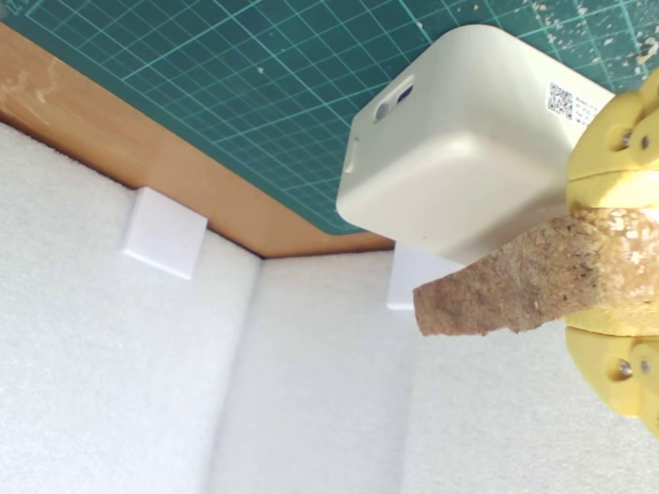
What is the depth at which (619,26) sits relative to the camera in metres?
0.213

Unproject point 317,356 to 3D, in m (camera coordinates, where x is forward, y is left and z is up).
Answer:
(0.483, 0.011, -0.105)

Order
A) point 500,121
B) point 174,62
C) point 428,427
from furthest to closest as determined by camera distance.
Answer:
1. point 428,427
2. point 174,62
3. point 500,121

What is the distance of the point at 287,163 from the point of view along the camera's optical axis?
367mm

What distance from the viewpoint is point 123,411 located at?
1.420 feet

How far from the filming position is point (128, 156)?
0.411 meters

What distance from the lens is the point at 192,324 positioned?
0.496 m

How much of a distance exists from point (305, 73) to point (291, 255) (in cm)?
30.4

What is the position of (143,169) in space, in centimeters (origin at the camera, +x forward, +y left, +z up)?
(42.9, 15.9, 6.7)

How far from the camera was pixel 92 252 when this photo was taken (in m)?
0.424

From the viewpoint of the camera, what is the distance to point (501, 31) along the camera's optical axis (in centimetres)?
22.5

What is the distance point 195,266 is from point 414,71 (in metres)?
0.328

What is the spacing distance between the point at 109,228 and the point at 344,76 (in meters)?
0.272

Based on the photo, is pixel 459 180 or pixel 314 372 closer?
pixel 459 180

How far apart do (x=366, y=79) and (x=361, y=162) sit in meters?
0.042

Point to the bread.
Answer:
(548, 280)

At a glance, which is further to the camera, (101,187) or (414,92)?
(101,187)

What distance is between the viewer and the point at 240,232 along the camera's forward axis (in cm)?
52.6
